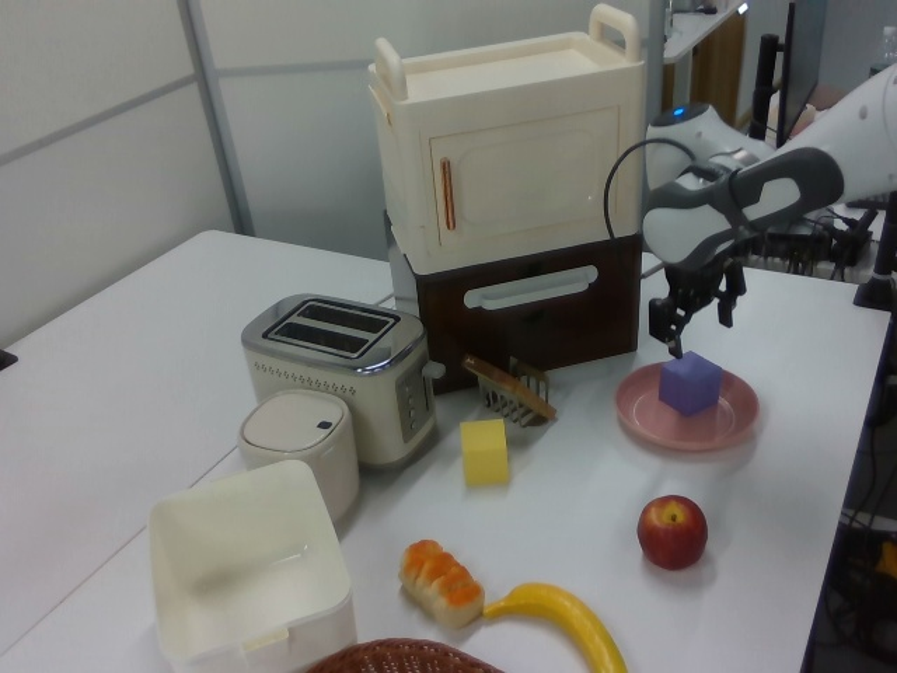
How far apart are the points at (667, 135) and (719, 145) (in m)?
0.06
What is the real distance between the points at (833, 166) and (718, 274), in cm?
35.3
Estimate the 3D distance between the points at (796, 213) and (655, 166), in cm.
24.7
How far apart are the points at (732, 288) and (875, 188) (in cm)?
43.3
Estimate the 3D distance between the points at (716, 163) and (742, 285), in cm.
28.4
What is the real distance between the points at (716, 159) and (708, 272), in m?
0.19
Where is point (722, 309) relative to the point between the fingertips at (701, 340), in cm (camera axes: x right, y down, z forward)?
2.9, -4.4, -0.3
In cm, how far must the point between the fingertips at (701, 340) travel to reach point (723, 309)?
5.3
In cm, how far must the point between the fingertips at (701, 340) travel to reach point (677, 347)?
5.5
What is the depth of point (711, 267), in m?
1.10
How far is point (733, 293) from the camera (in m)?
1.19
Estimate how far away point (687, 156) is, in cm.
99.7
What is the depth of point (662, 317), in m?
1.13
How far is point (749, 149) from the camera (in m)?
0.96
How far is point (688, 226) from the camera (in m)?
0.91
